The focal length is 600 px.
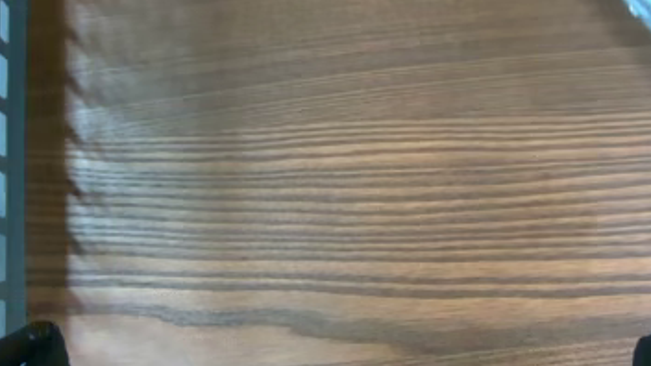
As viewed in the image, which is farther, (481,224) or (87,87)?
(87,87)

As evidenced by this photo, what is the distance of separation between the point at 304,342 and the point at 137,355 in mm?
102

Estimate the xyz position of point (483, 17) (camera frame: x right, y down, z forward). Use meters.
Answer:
(0.111, -0.116, 0.407)

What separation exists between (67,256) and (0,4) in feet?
0.529

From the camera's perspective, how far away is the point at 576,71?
1.297 feet

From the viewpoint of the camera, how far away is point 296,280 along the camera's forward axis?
15.07 inches

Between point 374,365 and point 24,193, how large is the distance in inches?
9.89

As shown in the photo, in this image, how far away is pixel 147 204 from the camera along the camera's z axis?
0.399m

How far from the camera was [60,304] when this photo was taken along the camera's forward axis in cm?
39.1

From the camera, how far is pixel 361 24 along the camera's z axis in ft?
1.350

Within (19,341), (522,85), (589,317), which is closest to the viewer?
(19,341)

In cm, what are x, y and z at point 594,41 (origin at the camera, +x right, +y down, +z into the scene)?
(18.6, -9.8, 39.8)

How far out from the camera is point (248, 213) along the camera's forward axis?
393 mm

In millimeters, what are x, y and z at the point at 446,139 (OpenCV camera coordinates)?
(80, -29, 393)

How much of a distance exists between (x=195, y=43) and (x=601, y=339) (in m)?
0.328

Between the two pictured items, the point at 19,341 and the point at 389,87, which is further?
the point at 389,87

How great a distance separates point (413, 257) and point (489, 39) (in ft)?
0.520

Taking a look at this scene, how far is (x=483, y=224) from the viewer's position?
381mm

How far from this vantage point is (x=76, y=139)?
410 millimetres

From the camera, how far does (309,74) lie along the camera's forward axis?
1.335ft

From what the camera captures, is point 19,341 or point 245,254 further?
point 245,254

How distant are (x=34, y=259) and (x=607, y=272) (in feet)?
1.193

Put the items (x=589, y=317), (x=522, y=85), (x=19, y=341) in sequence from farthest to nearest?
1. (x=522, y=85)
2. (x=589, y=317)
3. (x=19, y=341)
